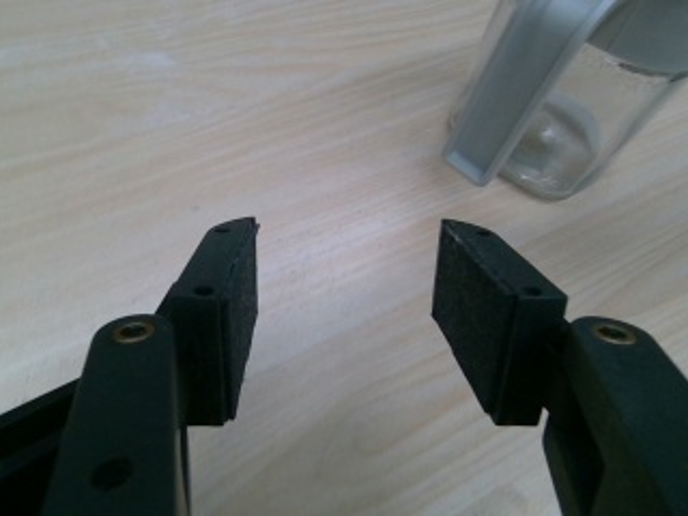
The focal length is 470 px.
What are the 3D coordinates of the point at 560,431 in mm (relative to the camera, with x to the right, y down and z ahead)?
(34, 28, 76)

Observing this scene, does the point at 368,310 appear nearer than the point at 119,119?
Yes

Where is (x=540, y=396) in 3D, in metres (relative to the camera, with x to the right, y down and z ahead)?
(0.035, 0.025, 0.085)

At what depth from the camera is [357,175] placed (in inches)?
8.11

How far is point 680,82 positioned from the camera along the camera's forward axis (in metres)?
0.178

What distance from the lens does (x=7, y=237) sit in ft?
0.519

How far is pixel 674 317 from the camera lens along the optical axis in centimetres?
19.5

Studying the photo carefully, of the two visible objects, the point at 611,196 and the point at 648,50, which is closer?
the point at 648,50

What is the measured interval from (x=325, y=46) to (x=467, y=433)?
20.9 cm

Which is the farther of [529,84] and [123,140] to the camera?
[123,140]

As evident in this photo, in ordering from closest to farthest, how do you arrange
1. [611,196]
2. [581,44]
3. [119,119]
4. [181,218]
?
[581,44]
[181,218]
[119,119]
[611,196]

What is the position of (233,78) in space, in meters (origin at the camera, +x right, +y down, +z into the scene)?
(-0.055, -0.089, 0.228)

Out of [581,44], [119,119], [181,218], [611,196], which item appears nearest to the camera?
[581,44]

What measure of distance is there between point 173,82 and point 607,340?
0.212 metres

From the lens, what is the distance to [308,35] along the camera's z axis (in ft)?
0.851

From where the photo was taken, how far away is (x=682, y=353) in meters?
0.186

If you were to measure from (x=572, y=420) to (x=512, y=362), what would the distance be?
13 mm

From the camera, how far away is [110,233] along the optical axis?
0.167 meters

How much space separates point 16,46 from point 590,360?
10.51 inches

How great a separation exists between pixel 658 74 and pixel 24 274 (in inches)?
9.12

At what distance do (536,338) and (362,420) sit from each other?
7.9 centimetres

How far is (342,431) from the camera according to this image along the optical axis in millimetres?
144

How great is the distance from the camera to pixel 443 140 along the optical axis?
0.755 feet
